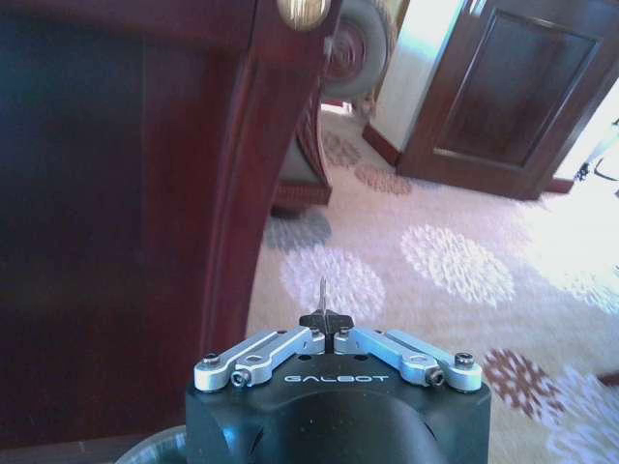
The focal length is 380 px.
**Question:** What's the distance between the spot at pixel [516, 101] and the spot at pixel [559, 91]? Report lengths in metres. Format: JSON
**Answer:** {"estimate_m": 0.20}

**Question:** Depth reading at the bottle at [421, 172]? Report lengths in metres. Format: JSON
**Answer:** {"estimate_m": null}

